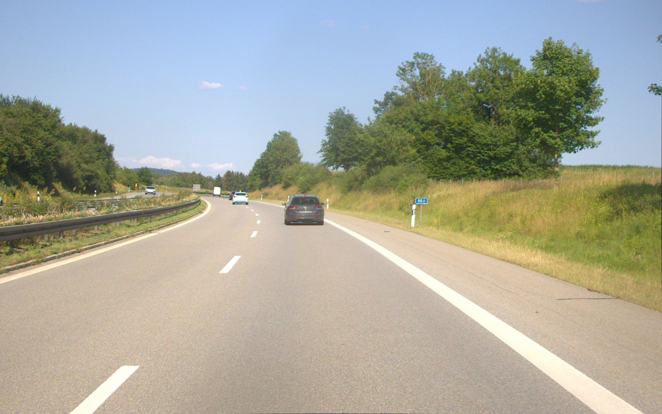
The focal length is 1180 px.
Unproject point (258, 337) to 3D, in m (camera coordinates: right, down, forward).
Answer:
(-0.75, 1.43, 12.62)

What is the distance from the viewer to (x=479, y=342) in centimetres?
1236

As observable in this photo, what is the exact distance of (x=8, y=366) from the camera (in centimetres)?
1051

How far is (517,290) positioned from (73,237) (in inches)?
671

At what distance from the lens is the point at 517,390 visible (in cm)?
936

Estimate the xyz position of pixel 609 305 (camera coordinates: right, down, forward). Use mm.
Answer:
(3860, 1409, 16244)

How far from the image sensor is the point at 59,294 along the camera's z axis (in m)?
18.0

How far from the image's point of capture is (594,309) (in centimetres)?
1567

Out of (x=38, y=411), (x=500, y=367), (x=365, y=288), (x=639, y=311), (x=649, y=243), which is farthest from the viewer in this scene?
(x=649, y=243)

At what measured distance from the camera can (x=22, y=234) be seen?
83.1 ft

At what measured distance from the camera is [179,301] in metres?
16.9

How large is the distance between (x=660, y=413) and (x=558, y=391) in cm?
111

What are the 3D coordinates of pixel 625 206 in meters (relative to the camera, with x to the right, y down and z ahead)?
(9.63, 0.13, 38.28)

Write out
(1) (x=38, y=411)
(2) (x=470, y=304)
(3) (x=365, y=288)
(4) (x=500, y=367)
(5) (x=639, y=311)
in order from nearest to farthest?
(1) (x=38, y=411) → (4) (x=500, y=367) → (5) (x=639, y=311) → (2) (x=470, y=304) → (3) (x=365, y=288)

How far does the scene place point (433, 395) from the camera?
9085 mm

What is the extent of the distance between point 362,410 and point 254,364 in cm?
265

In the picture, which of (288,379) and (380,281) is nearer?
(288,379)

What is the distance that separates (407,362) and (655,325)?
4345 mm

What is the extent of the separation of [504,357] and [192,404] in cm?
357

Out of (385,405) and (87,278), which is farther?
(87,278)

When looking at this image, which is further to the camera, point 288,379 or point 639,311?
point 639,311

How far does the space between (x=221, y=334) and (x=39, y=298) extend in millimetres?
5174

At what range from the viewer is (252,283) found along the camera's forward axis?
66.3ft
